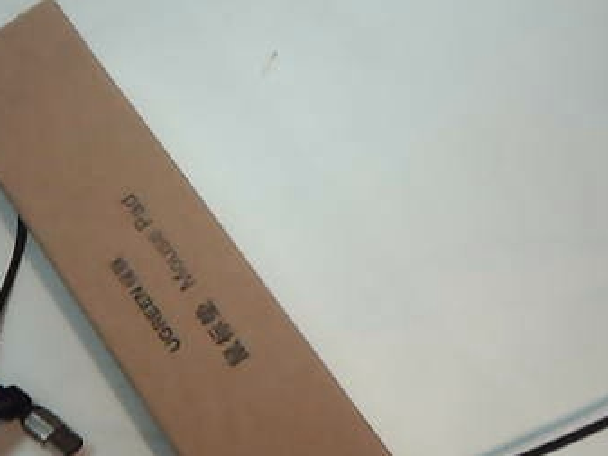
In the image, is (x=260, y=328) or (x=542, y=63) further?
(x=542, y=63)

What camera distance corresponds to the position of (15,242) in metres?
0.40

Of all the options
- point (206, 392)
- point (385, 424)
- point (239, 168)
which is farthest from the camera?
point (239, 168)

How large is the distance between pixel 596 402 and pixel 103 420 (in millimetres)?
222

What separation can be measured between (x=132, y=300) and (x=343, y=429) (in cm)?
9.7

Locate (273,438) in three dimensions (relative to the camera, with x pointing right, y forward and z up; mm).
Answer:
(-11, 300, -79)

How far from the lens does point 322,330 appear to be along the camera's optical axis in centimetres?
38.1

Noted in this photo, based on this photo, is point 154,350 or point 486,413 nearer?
point 154,350

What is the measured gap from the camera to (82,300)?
321 mm

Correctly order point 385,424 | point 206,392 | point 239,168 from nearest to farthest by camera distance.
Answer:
1. point 206,392
2. point 385,424
3. point 239,168

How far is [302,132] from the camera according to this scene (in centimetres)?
41.6

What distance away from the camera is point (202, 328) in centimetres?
31.5

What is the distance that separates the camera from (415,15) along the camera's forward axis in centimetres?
43.6

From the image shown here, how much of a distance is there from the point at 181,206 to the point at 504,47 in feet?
0.64

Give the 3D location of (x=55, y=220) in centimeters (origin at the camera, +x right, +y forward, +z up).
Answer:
(-10.2, 33.2, 0.3)

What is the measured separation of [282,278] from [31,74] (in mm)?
145

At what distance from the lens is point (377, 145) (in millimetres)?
412

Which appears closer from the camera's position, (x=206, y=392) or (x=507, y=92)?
(x=206, y=392)

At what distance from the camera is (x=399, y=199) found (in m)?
0.40

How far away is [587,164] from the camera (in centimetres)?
40.5

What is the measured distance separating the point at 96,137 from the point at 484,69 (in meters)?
0.20

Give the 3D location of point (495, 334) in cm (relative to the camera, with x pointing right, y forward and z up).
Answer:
(8.7, 37.9, -4.9)

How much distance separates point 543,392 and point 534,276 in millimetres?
54
